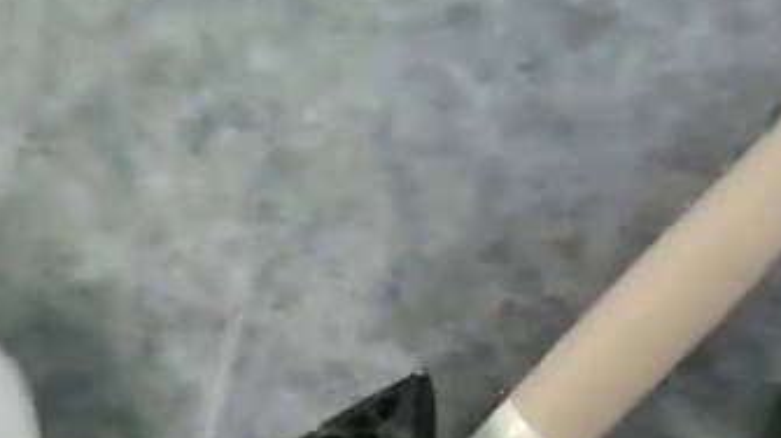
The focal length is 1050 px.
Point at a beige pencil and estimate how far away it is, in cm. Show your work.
Location: (740, 234)
Endpoints: (630, 267), (703, 336)
Size in the image = sqrt((703 - 630)**2 + (336 - 267)**2) = 100 px
Physical size ~ 1.4 cm
Distance = focal length * physical size / size in the image = 1050 * 1.4 / 100 = 14.7 cm
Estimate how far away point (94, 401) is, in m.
0.176
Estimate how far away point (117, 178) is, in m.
0.175
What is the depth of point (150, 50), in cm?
17.4
